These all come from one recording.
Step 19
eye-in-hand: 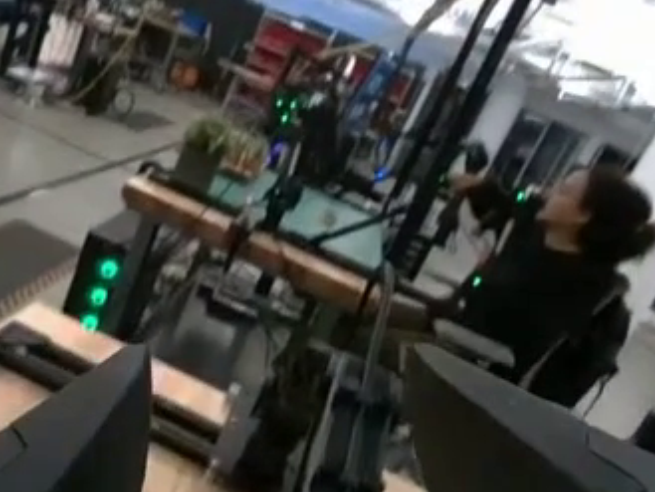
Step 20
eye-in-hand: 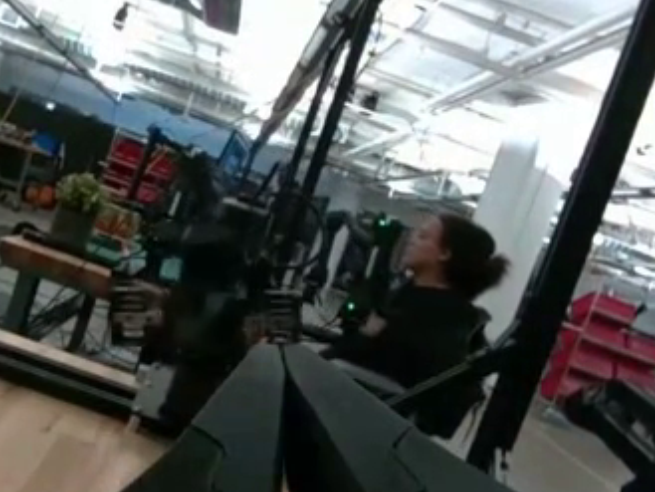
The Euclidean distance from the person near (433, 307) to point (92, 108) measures 4.1 m.
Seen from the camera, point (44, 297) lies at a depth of 1.9 m.
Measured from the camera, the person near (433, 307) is 2.2 m away.
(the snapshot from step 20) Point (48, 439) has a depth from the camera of 0.6 m.
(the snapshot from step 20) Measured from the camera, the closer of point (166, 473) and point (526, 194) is point (166, 473).
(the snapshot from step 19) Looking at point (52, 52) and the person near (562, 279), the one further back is point (52, 52).
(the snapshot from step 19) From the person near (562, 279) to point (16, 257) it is 2.3 m.
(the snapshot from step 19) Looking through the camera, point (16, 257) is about 2.9 m away.
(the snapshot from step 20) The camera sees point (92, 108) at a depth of 5.3 m.
